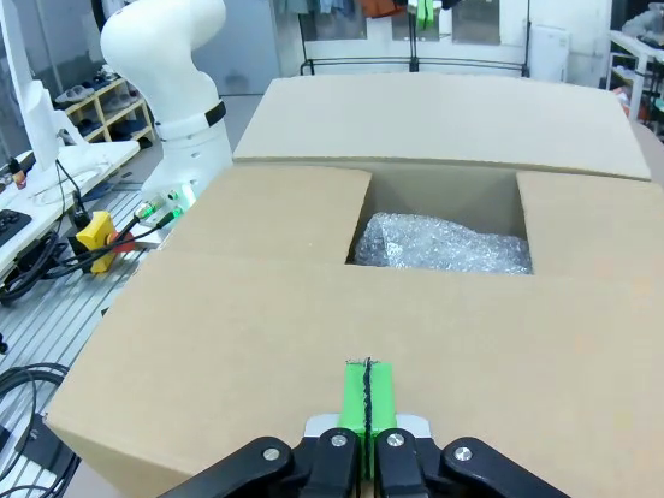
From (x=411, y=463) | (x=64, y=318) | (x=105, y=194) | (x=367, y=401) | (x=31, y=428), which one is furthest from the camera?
(x=105, y=194)

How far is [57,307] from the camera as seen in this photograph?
66.5cm

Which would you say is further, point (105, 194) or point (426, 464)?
point (105, 194)

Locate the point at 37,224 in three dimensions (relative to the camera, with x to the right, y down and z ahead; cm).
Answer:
(-59.7, -5.7, 75.5)

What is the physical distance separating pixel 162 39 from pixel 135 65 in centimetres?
5.3

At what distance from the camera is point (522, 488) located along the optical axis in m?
0.073

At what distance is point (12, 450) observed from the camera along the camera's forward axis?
417mm

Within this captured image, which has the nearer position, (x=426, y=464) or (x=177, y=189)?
(x=426, y=464)

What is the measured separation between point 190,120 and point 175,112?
0.029 m

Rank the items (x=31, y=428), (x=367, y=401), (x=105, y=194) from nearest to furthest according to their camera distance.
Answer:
1. (x=367, y=401)
2. (x=31, y=428)
3. (x=105, y=194)

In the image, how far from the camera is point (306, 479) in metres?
0.087

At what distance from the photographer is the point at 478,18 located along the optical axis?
126.90 inches

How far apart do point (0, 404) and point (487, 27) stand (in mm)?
3909

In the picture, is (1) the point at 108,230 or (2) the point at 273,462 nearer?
(2) the point at 273,462

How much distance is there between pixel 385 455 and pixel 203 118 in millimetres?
644

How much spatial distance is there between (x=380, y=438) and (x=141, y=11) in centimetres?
61.1

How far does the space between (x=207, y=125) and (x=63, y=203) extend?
41.2cm

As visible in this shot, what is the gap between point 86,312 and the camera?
64.9 centimetres

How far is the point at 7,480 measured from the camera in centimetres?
38.2

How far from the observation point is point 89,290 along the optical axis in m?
0.686

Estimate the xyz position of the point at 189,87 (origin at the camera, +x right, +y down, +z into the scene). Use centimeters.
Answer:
(-21.0, -24.1, 59.9)

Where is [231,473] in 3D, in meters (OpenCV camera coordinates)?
(-0.021, 0.047, 0.082)

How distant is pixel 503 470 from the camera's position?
0.079 m
